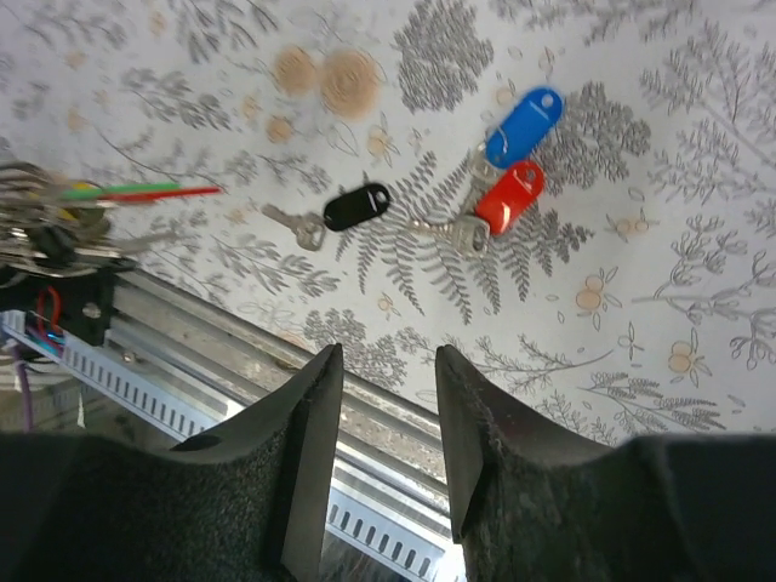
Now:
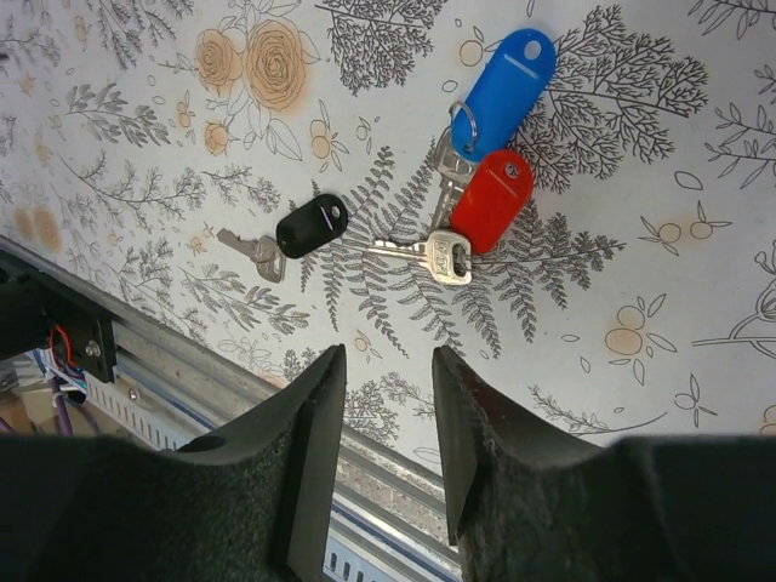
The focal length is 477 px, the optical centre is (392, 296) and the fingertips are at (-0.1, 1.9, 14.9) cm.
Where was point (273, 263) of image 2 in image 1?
[313, 235]
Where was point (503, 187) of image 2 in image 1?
[523, 187]
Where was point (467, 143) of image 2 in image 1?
[497, 156]
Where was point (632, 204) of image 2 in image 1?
[601, 207]
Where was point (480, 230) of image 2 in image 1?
[498, 218]
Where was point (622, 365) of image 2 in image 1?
[586, 317]
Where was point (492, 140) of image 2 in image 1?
[515, 155]
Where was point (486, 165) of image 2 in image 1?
[512, 171]
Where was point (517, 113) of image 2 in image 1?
[533, 140]
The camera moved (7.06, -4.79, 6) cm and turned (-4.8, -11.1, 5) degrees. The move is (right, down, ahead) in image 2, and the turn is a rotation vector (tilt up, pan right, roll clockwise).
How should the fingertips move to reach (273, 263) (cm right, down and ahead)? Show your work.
In image 1: (313, 235)
Lens distortion: small
With the camera's turn undone = (313, 235) rotated by (4.8, 11.1, -5) degrees = (399, 198)
Disparity in x = 399 - 273 = 126 px
Pixels from centre = 399 - 392 = 7 px
Depth = (focal length × move right - pixels from centre × move ahead) / disparity = (477 × 7.06 - 7 × 6) / 126 = (3367.62 - 42) / 126 = 3325.62 / 126 = 26.4 cm
Right of the camera = (x - centre x) × depth / focal length = (273 - 392) × 26.4 / 477 = -6.6 cm
Down from the camera = (y - centre y) × depth / focal length = (263 - 296) × 26.4 / 477 = -1.8 cm
From the fingertips = (right, down, depth) - fingertips = (-6.6, -1.8, 26.4) - (-0.1, 1.9, 14.9) = (-6.5, -3.7, 11.5) cm
If I closed now, would that point be between the fingertips? no
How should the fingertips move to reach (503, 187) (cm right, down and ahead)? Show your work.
In image 1: (523, 187)
Lens distortion: small
With the camera's turn undone = (523, 187) rotated by (4.8, 11.1, -5) degrees = (621, 117)
Disparity in x = 621 - 503 = 118 px
Pixels from centre = 621 - 392 = 229 px
Depth = (focal length × move right - pixels from centre × move ahead) / disparity = (477 × 7.06 - 229 × 6) / 118 = (3367.62 - 1374) / 118 = 1993.62 / 118 = 16.9 cm
Right of the camera = (x - centre x) × depth / focal length = (503 - 392) × 16.9 / 477 = 3.9 cm
Down from the camera = (y - centre y) × depth / focal length = (187 - 296) × 16.9 / 477 = -3.9 cm
From the fingertips = (right, down, depth) - fingertips = (3.9, -3.9, 16.9) - (-0.1, 1.9, 14.9) = (4.0, -5.8, 2.0) cm
If I closed now, would that point be between the fingertips? no
